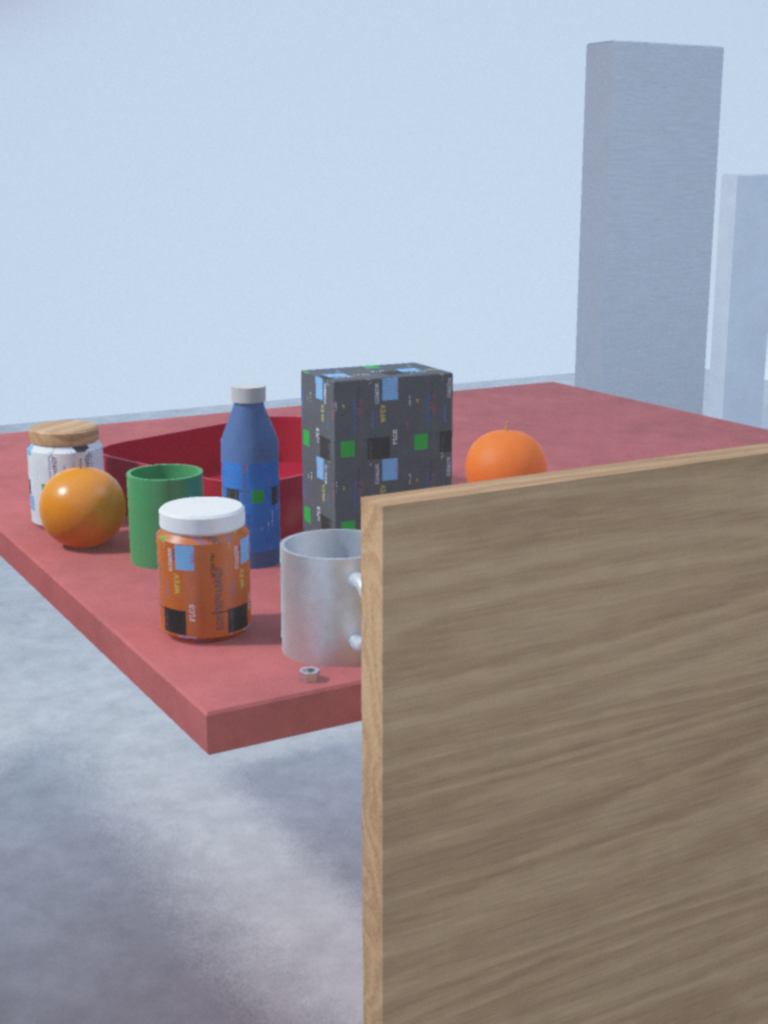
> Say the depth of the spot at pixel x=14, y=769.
238 cm.
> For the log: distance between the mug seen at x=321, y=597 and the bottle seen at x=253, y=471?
25 cm.
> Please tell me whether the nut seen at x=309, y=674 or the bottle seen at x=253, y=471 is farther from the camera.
The bottle.
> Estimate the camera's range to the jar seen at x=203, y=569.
96 cm.
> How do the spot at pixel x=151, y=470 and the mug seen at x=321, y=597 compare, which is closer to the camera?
The mug seen at x=321, y=597.
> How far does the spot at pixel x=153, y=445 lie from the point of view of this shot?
145 cm.
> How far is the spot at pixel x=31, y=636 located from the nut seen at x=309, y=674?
228 cm.
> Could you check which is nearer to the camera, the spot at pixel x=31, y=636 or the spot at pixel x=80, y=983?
The spot at pixel x=80, y=983.
